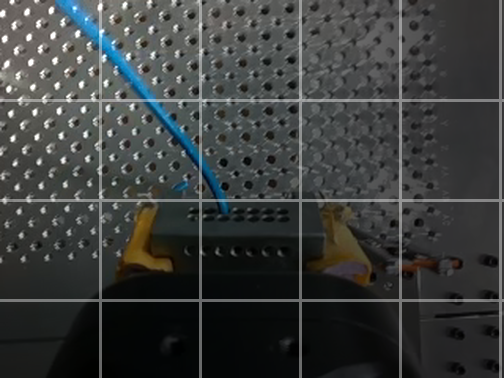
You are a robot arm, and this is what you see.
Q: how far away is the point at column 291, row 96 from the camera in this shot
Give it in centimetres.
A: 38.8 centimeters
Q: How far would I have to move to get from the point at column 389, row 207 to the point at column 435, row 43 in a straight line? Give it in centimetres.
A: 13.7 centimeters
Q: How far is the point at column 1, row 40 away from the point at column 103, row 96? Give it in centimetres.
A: 9.4 centimeters
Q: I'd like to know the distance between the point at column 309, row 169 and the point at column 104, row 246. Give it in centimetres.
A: 18.3 centimeters
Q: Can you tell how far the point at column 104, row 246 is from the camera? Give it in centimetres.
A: 39.2 centimeters
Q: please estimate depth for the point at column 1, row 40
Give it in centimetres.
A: 37.9 centimeters
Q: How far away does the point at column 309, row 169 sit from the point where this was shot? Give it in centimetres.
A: 39.2 centimeters
